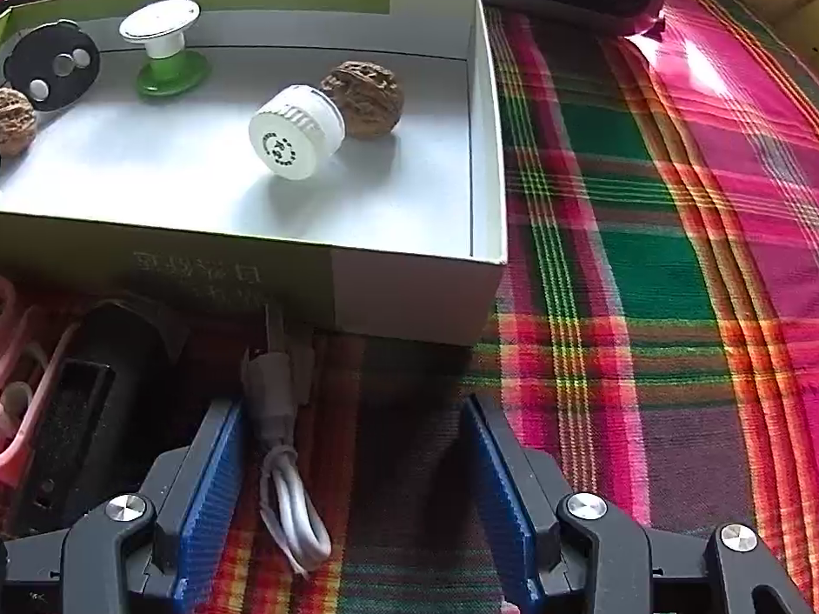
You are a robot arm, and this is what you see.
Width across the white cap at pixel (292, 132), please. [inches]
About 1.2 inches
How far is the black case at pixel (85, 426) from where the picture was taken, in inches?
About 4.1 inches
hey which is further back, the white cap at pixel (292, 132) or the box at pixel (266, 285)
The white cap
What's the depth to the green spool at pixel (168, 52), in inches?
About 7.9 inches
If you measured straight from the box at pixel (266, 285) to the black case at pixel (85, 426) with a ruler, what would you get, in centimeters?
About 5.4 centimeters
